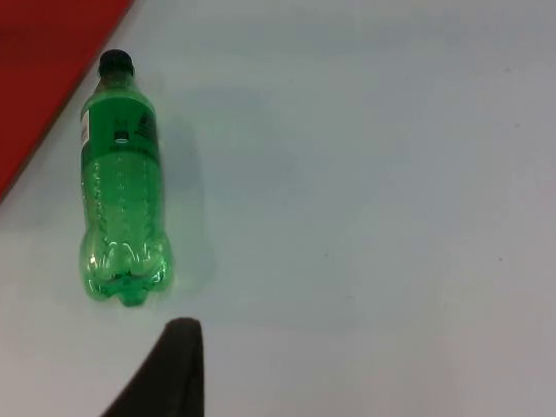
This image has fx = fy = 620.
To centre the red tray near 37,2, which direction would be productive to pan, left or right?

left

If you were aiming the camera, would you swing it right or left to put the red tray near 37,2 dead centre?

left

